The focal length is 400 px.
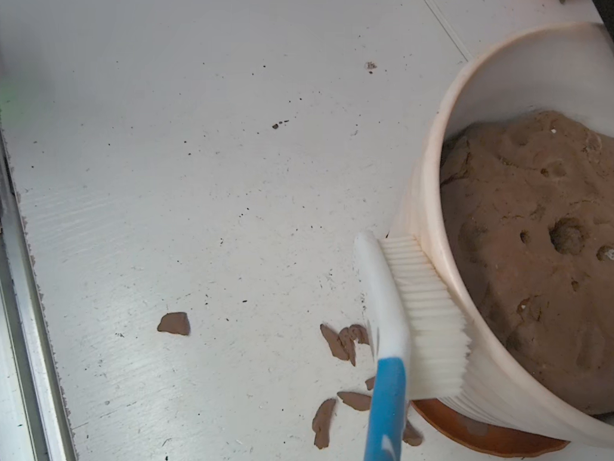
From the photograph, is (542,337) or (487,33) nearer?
(542,337)

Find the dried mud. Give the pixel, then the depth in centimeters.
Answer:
(345, 341), 31.5 centimeters

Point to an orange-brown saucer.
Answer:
(490, 435)

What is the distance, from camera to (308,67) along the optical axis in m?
0.402

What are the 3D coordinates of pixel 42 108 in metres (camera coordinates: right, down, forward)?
(-0.220, -0.094, 0.373)

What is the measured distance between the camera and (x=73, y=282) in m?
0.324

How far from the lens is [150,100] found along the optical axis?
0.381 meters

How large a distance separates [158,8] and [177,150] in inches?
5.70

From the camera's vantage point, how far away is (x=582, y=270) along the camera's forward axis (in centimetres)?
19.6

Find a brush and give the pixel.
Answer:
[393,323]

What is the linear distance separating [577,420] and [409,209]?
100 millimetres

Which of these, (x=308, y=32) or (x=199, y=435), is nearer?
(x=199, y=435)

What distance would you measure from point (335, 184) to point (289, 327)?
12.5 cm

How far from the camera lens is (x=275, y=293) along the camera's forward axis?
0.326 metres

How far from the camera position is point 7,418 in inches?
11.46

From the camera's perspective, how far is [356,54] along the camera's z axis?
1.347 feet

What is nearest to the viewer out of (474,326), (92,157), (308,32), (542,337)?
(474,326)

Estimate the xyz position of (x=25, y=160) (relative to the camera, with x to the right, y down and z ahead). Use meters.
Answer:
(-0.225, -0.051, 0.356)

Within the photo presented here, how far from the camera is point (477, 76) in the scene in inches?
7.59

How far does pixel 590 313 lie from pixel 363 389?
17.0cm
